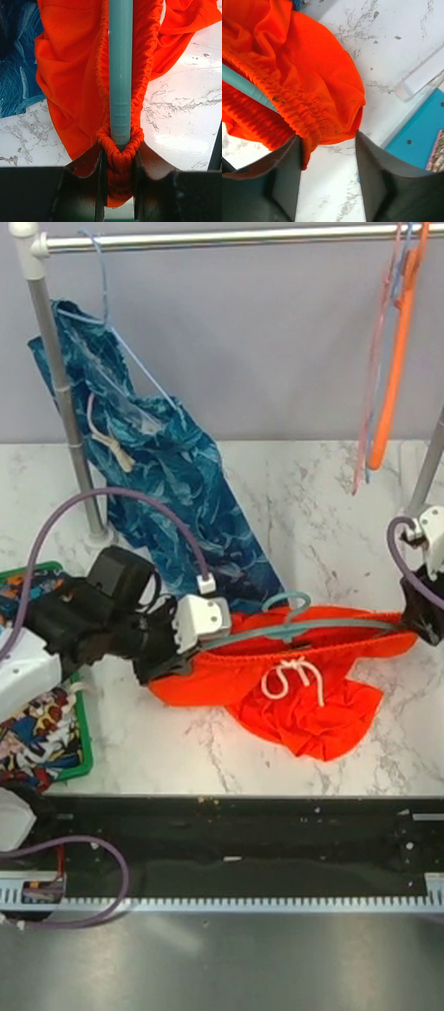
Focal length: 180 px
Less than 200 mm between the lens and the spot at pixel (189,141)? (Y/N)
Answer:
N
Give the depth of the spot at pixel (140,72) relative to the camera.
Answer:
Maybe 124 mm.
How far into the scene is the spot at pixel (207,38), counting from the camera?
Answer:
256 mm.
In the actual world, the spot at pixel (47,113) is how far from the spot at pixel (1,69)?
Answer:
Roughly 91 mm.
When you look at this photo, can you tell me which of the two, the spot at pixel (1,69) or the spot at pixel (108,184), is positioned farther away from the camera that took it?
Answer:
The more distant is the spot at pixel (1,69).
Find the depth of the spot at pixel (47,113).
Answer:
Somewhere near 296 mm.
